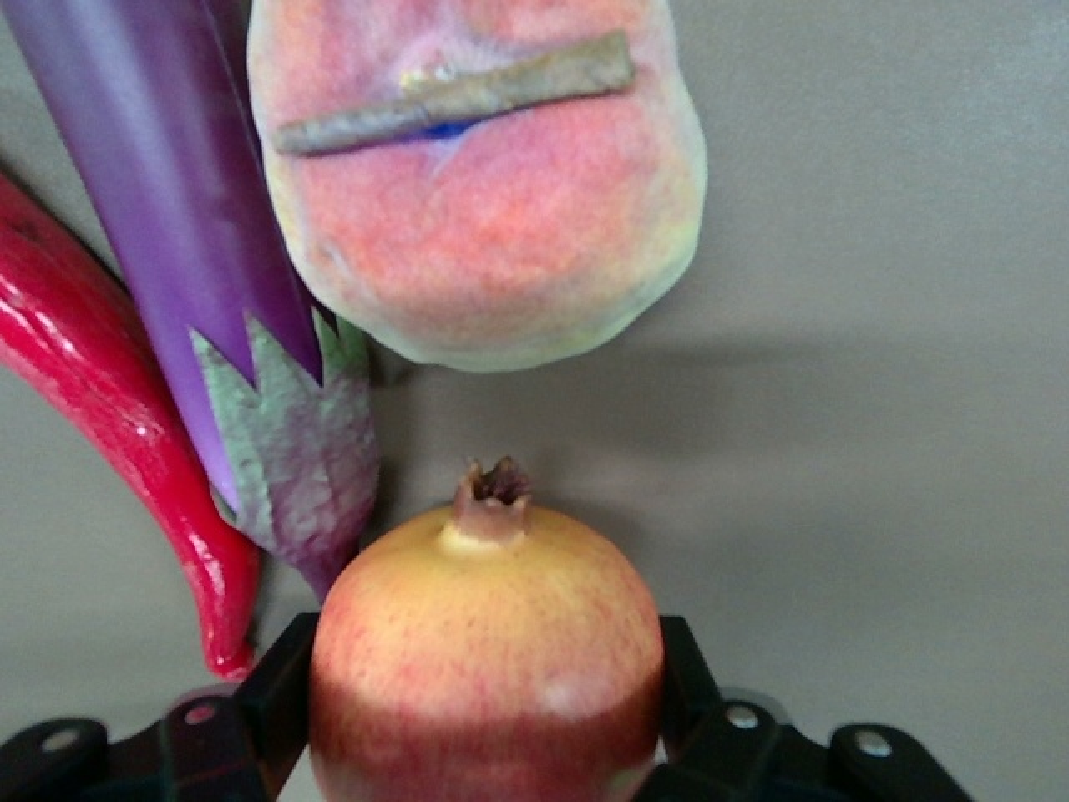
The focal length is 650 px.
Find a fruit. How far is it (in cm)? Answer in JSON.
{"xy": [488, 652], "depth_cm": 10.6}
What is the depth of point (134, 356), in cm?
14.5
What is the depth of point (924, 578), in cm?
17.8
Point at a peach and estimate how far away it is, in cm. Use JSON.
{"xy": [503, 243], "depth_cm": 8.9}
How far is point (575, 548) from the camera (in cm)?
12.1
